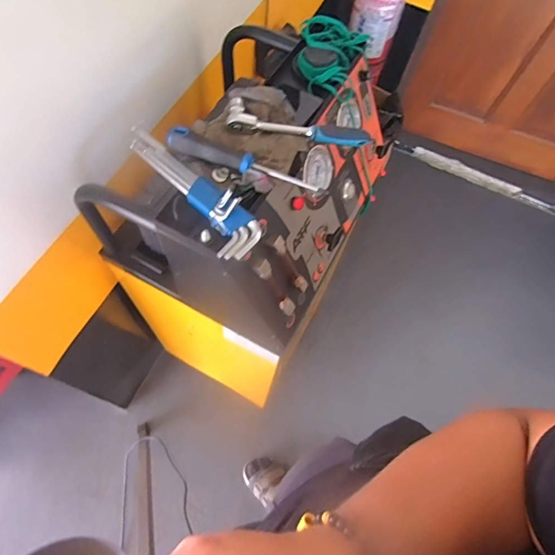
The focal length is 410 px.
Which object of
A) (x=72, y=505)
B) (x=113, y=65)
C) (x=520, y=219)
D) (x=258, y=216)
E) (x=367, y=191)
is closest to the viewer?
(x=258, y=216)

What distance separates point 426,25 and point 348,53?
99.4cm

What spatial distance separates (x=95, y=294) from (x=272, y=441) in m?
0.83

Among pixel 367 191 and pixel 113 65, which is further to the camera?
pixel 367 191

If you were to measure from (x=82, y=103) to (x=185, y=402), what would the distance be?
3.263 ft

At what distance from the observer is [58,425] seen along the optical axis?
125.9 cm

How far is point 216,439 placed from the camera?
51.53 inches

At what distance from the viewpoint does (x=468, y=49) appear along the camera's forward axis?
55.41 inches

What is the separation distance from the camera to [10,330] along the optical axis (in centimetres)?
61.8

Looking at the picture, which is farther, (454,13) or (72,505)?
(454,13)

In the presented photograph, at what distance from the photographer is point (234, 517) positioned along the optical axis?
3.987ft

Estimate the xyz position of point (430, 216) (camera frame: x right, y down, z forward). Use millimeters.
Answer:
(697, -281, 1868)

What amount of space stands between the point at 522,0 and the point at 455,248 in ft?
3.18

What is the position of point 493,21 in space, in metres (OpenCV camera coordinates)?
(0.700, -0.831, 1.319)

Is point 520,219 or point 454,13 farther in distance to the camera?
point 520,219

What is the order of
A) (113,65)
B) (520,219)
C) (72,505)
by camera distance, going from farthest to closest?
1. (520,219)
2. (72,505)
3. (113,65)

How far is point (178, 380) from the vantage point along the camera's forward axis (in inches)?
52.99

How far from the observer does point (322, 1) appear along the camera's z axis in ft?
4.30

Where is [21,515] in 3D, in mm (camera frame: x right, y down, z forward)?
(-746, 692, 1179)

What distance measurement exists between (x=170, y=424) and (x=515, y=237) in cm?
158.9

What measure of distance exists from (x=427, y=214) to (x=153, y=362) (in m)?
1.34

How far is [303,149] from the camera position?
0.53m

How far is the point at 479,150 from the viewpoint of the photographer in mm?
1692
